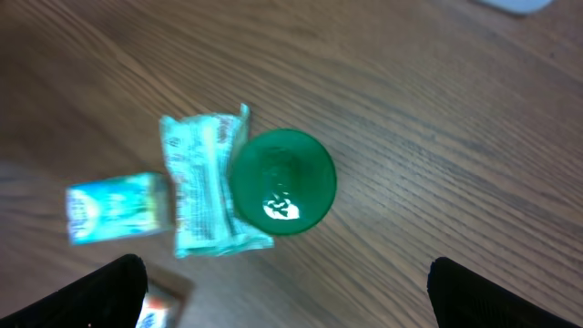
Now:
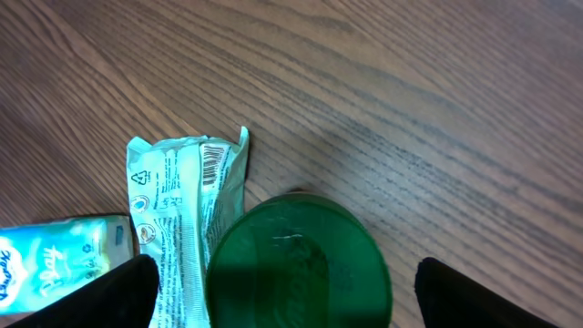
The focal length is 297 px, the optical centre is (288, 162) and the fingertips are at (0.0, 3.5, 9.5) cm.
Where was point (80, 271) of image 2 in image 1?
[134, 209]
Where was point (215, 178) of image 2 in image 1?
[226, 137]
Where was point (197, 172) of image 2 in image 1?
[213, 134]
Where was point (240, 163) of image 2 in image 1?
[243, 129]
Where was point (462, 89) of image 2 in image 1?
[394, 72]
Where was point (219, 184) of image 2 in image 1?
[230, 141]
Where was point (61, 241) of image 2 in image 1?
[118, 188]
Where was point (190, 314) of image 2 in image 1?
[215, 226]
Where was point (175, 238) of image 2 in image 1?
[201, 178]
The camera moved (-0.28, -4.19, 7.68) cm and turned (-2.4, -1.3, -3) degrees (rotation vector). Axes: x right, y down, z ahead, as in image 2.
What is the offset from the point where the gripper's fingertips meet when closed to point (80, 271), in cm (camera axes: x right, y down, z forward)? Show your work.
In image 1: (134, 209)
Lens distortion: small
Without the rotation = (134, 209) rotated by (2.4, 1.3, 3) degrees = (141, 188)
Disparity in y = 188 − 271 = -83 px
Pixels from centre = 188 − 162 = 26 px
Depth = (focal length × move down − pixels from centre × move ahead) ÷ disparity = (297 × (-4.19) − 26 × 7.68) ÷ (-83) = (-1244.43 − 199.68) ÷ (-83) = -1444.11 ÷ (-83) = 17.4 cm
Right of the camera ≈ -12.4 cm
Down from the camera ≈ 6.5 cm
From the fingertips = (right, down, depth) − fingertips = (-12.4, 6.5, 17.4) − (0.0, 3.5, 9.5) = (-12.4, 3.0, 7.9) cm
Would the fingertips close on that exact spot? no
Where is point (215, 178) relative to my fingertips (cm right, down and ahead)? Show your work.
In image 1: (226, 137)
Lens distortion: small
Without the rotation = (226, 137) rotated by (2.4, 1.3, 3) degrees = (234, 122)
Disparity in y = 122 − 178 = -56 px
Pixels from centre = 122 − 162 = -40 px
Depth = (focal length × move down − pixels from centre × move ahead) ÷ disparity = (297 × (-4.19) − (-40) × 7.68) ÷ (-56) = (-1244.43 − (-307.2)) ÷ (-56) = -937.23 ÷ (-56) = 16.7 cm
Right of the camera = (x − centre x) × depth ÷ focal length = (215 − 288) × 16.7 ÷ 297 = -4.1 cm
Down from the camera = (y − centre y) × depth ÷ focal length = (178 − 162) × 16.7 ÷ 297 = 0.9 cm
From the fingertips = (right, down, depth) − fingertips = (-4.1, 0.9, 16.7) − (0.0, 3.5, 9.5) = (-4.1, -2.6, 7.2) cm
Would the fingertips close on that exact spot? no
